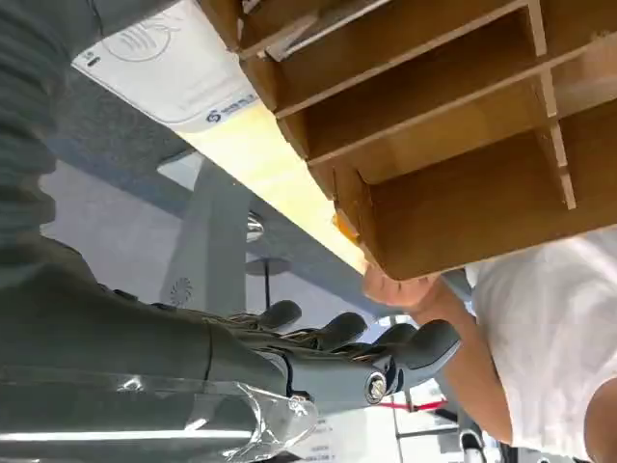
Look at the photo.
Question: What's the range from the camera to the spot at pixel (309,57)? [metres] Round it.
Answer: 0.17

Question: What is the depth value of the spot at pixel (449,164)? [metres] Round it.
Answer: 0.23

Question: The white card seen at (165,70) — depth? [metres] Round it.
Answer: 0.22

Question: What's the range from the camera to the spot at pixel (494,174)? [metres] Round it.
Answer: 0.21

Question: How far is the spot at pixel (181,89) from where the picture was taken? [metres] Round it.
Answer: 0.24

